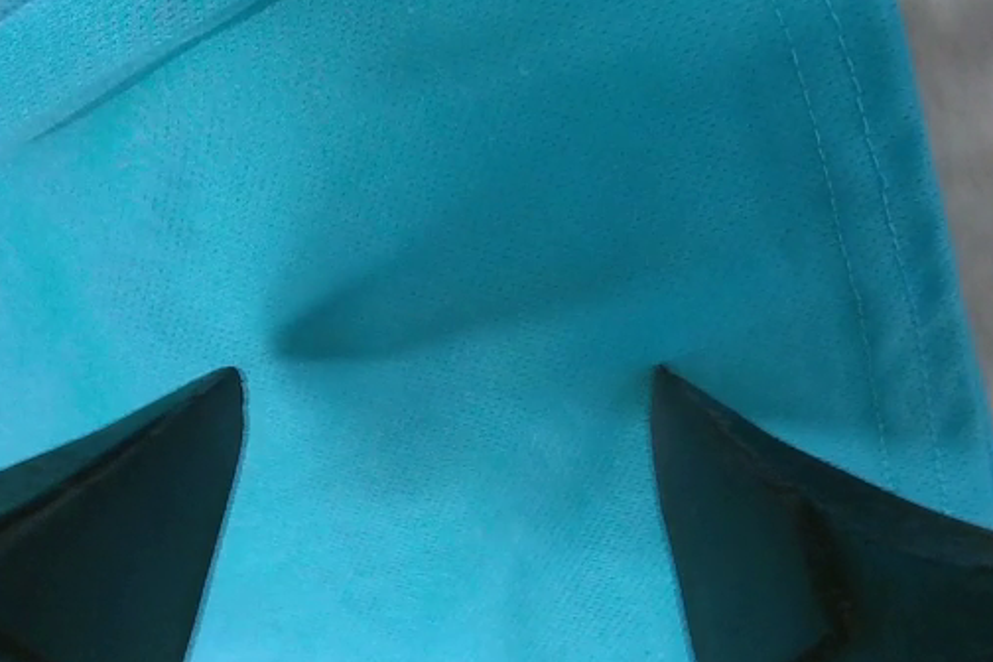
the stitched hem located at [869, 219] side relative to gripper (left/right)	right
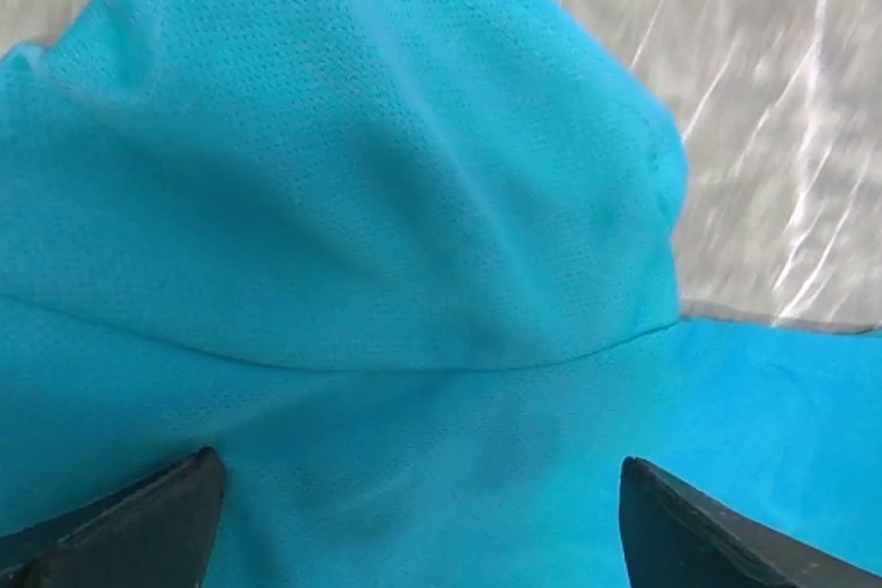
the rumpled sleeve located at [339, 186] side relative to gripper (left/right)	left
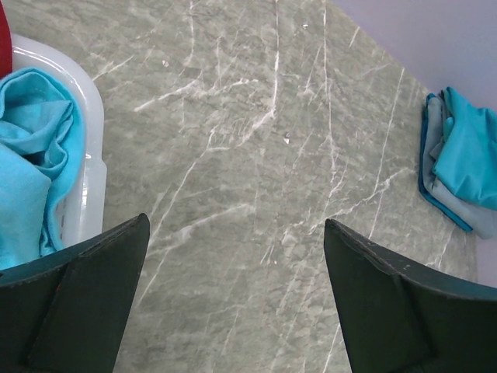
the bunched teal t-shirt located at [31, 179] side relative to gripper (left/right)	left
